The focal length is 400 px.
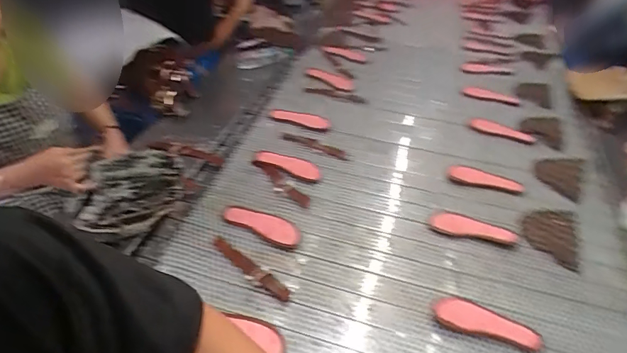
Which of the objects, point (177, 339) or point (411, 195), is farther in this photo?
point (411, 195)

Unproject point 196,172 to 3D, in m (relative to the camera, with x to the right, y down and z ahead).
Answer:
(-0.342, -0.011, 1.174)

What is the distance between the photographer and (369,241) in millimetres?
1048

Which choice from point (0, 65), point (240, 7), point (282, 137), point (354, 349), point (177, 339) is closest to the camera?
point (177, 339)

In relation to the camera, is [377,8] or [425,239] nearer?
[425,239]

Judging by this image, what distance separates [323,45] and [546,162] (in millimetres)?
926

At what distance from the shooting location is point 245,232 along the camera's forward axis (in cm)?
104.0

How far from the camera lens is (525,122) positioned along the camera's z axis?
148.0 centimetres

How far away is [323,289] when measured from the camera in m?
0.943

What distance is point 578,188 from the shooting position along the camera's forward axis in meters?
1.221

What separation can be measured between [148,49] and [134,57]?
0.058 meters

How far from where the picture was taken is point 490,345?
851 millimetres

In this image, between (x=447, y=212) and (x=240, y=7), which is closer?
(x=447, y=212)

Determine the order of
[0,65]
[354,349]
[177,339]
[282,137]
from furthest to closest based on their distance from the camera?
1. [282,137]
2. [0,65]
3. [354,349]
4. [177,339]

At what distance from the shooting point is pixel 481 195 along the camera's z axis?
3.853ft

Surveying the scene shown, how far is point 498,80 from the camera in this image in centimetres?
159.3

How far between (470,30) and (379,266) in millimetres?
1284

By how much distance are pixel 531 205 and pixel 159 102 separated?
121.9 cm

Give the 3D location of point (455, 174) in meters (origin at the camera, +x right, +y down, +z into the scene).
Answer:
(0.433, -0.008, 1.222)

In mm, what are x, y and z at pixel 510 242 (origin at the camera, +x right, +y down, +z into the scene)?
(507, 169, 1034)

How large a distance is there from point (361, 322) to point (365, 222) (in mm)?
278

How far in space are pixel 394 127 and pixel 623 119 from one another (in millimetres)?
804

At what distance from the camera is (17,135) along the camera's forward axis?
1040mm
